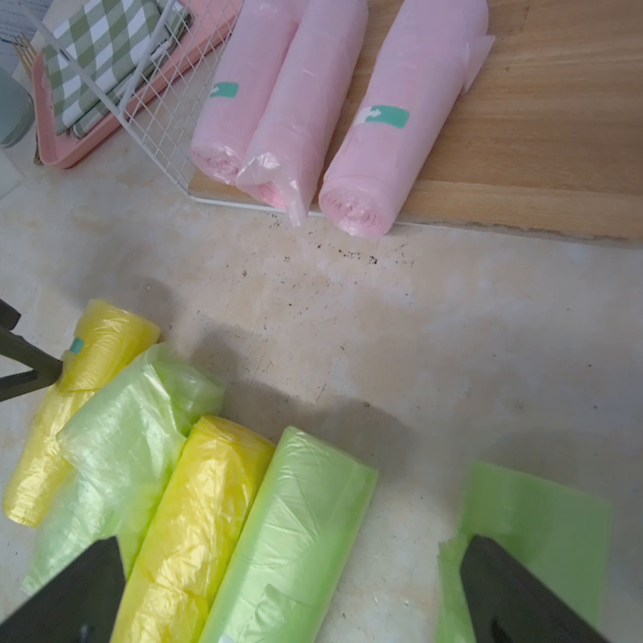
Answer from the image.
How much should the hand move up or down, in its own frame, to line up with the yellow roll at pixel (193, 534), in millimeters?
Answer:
The gripper's vertical error to the yellow roll at pixel (193, 534), expressed in its own frame, is 65 millimeters down.
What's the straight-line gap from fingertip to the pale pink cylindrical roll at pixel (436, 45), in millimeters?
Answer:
That's about 226 millimeters.
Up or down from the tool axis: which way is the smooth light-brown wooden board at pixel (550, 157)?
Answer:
You'd move up.
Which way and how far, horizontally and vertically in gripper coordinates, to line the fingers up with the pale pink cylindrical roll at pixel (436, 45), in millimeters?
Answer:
It's 71 millimeters right and 132 millimeters up in the gripper's frame.
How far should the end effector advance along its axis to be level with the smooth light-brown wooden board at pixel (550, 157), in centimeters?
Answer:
Estimated 15.0 centimeters.
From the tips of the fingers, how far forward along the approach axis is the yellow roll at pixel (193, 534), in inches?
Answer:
2.0 inches in the pointing direction.
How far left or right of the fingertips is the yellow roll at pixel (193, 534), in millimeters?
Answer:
Maybe 49 millimeters left.
